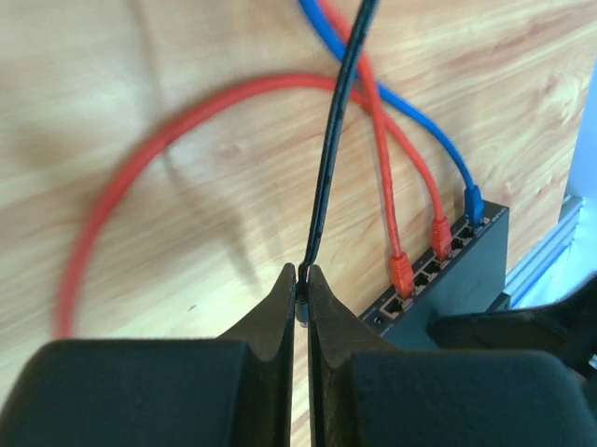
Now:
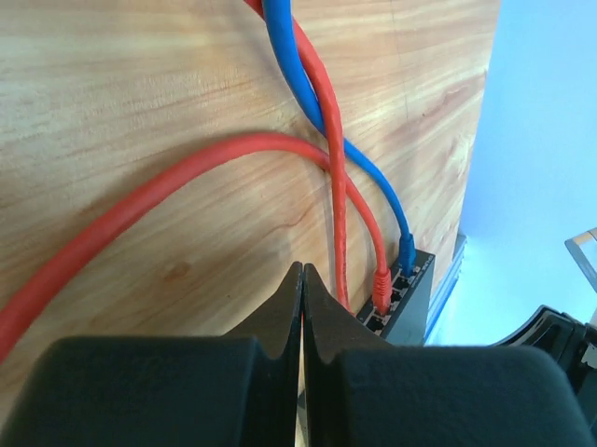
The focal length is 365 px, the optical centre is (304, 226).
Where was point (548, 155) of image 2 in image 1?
out of view
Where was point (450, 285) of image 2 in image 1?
[555, 250]
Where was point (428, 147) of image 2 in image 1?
[508, 82]
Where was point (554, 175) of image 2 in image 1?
out of view
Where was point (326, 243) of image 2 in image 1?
[373, 160]
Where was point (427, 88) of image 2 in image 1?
[503, 14]
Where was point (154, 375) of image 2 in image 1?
on the gripper
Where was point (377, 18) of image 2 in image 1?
out of view
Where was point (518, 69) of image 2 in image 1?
out of view
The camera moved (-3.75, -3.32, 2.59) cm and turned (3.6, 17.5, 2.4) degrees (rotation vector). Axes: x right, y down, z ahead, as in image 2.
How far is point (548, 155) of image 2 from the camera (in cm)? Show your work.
In image 1: out of view, so can't triangulate
Depth ≈ 44.5 cm
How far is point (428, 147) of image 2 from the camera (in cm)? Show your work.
In image 1: (508, 82)
Lens distortion: small
With the camera's turn undone = (508, 82) rotated by (-3.6, -17.5, -2.4) degrees = (372, 116)
Disparity in x = 372 - 428 = -56 px
Pixels from centre = 372 - 304 = 68 px
Depth = (focal length * move right - pixels from centre * move ahead) / disparity = (365 * (-3.75) - 68 * 2.59) / (-56) = (-1368.75 - 176.12) / (-56) = -1544.87 / (-56) = 27.6 cm
